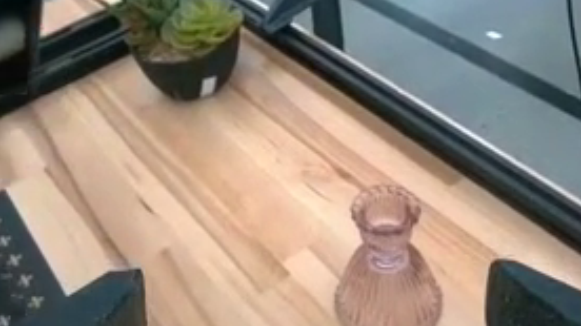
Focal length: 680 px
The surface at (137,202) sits 54.7 cm from the camera.
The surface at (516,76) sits 198.9 cm from the camera.
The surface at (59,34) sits 72.3 cm from the camera.
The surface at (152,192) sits 55.4 cm from the camera.
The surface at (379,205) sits 39.7 cm from the camera.
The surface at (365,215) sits 39.5 cm from the camera.
